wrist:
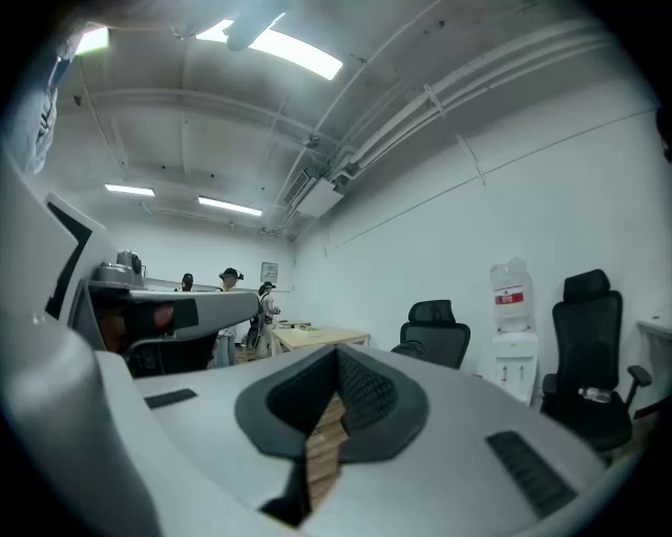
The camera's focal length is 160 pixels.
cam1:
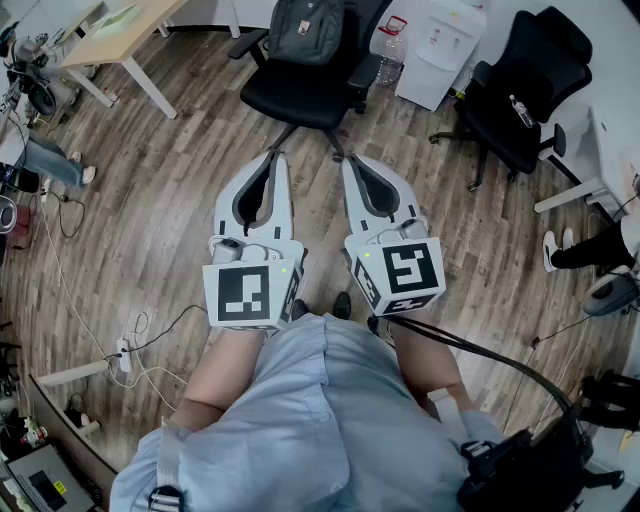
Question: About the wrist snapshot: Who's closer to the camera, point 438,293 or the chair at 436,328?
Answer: the chair at 436,328

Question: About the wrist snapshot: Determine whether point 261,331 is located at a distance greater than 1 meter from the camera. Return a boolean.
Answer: true

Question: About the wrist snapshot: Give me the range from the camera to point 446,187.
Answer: 1.25 meters

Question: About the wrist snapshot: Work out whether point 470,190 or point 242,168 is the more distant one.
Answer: point 242,168

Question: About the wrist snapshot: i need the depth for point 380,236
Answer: 1.87 meters

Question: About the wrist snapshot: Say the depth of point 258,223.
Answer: 3.39 meters

